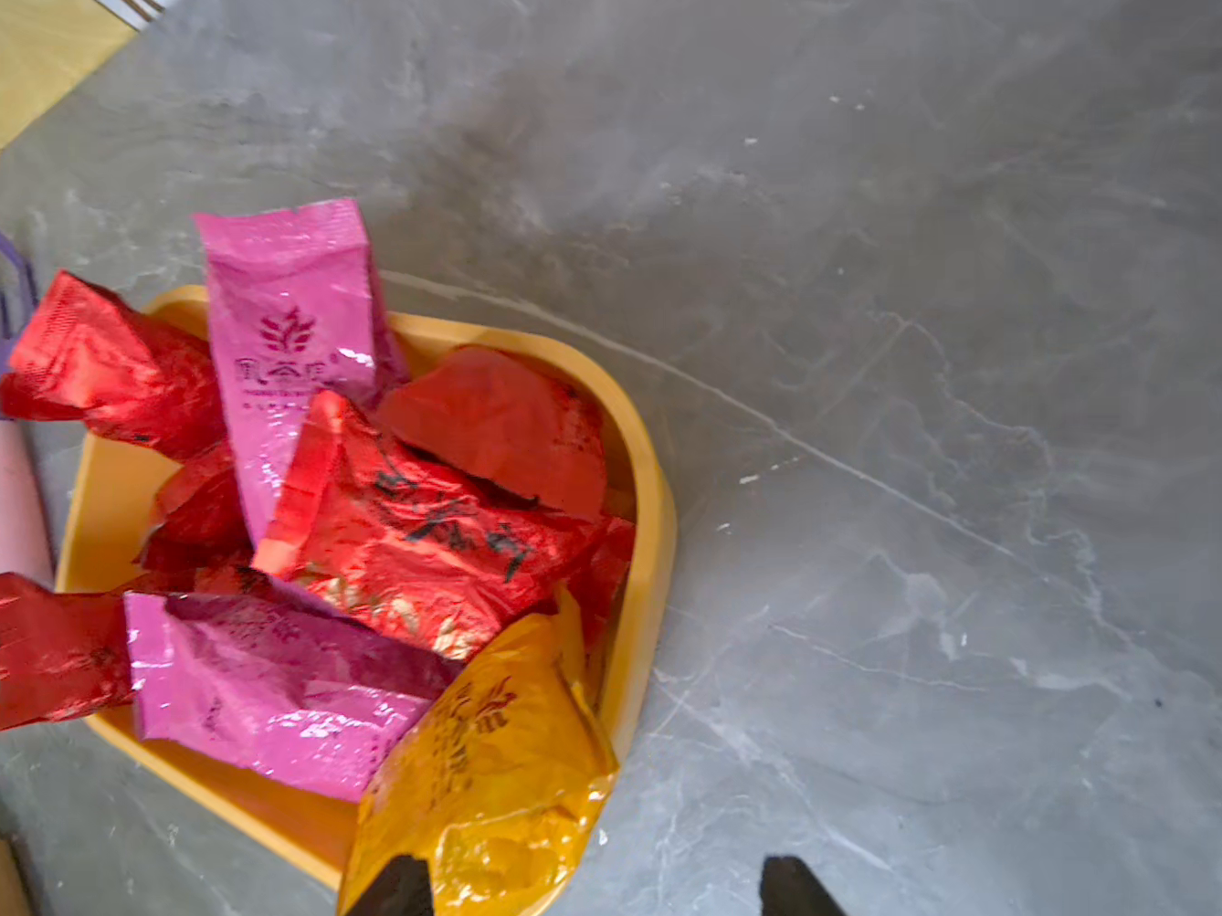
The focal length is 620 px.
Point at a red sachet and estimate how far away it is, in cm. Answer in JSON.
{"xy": [105, 365], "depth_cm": 21.8}
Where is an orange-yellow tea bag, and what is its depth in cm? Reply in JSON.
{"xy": [495, 780], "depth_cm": 13.5}
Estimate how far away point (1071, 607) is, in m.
0.179
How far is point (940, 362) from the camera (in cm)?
19.5
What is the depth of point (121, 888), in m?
0.326
